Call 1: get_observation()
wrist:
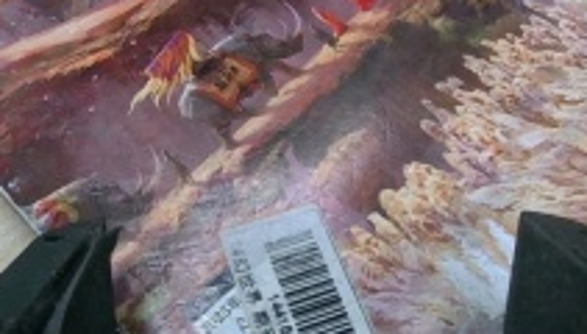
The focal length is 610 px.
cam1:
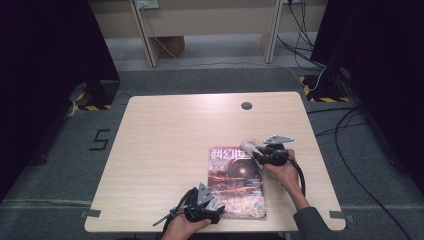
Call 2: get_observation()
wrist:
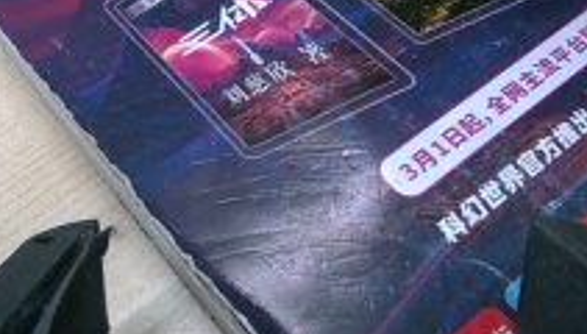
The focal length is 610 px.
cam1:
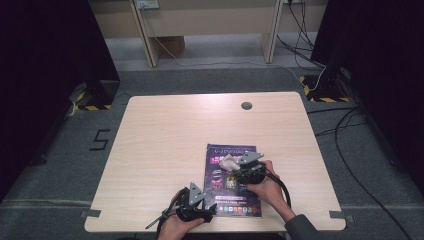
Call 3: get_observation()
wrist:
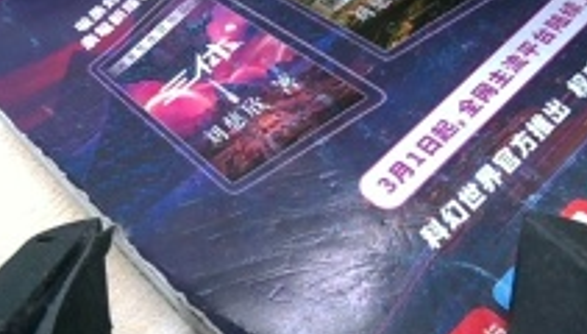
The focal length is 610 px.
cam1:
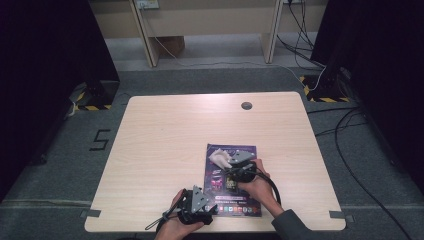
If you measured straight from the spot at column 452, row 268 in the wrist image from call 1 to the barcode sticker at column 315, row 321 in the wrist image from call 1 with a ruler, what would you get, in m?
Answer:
0.027 metres
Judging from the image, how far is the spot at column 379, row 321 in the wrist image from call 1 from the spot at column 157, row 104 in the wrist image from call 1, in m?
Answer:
0.063 metres
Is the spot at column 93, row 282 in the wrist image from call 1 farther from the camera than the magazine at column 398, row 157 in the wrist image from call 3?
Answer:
No
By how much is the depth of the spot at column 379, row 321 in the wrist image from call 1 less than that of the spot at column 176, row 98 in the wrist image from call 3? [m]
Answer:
0.039 metres
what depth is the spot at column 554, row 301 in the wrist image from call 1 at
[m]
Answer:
0.080 metres
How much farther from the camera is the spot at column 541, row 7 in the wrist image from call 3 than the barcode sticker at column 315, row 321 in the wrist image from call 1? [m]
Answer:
0.043 metres
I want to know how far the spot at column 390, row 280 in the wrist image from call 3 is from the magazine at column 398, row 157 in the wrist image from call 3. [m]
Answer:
0.028 metres
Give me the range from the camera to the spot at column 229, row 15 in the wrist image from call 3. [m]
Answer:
0.157 metres
